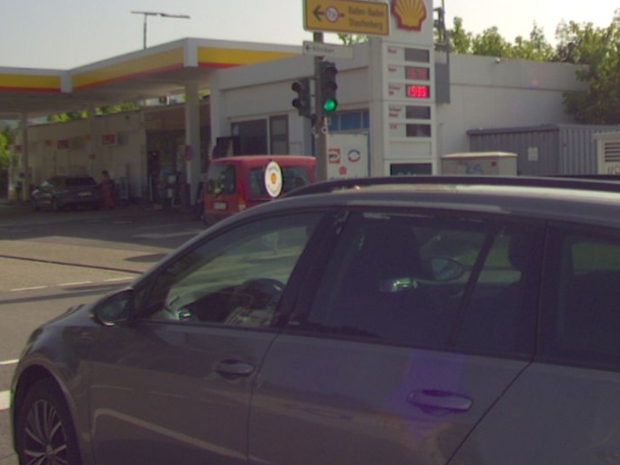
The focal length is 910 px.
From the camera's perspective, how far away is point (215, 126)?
1336 inches

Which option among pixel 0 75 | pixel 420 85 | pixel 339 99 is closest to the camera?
pixel 420 85

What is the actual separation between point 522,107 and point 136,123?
20.3 m

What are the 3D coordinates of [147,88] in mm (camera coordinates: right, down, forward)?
(-6422, -5723, 38144)

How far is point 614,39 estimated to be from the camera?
81.0 ft

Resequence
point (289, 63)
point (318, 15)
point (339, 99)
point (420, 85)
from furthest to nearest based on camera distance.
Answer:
point (289, 63)
point (339, 99)
point (420, 85)
point (318, 15)

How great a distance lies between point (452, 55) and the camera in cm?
2246

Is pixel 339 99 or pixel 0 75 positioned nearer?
pixel 339 99

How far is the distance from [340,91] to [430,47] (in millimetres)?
6368

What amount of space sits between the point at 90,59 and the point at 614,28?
18.9 m

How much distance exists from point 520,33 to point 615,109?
4424 millimetres

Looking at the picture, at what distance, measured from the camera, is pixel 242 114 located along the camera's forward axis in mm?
27866

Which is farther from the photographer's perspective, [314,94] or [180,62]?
[180,62]

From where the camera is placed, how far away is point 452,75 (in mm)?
22562

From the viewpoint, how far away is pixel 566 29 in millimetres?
26596

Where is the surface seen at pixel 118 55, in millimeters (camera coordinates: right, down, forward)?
(-6372, -5930, 32171)

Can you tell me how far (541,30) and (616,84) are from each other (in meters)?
5.33

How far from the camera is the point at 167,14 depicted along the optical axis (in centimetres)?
5325

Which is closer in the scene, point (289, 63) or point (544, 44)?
point (289, 63)

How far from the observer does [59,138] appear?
46.3m

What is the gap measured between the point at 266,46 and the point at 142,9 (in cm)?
2559

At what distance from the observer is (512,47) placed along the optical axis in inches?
1099

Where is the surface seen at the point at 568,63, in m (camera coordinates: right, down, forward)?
(7.38, -4.68, 24.87)
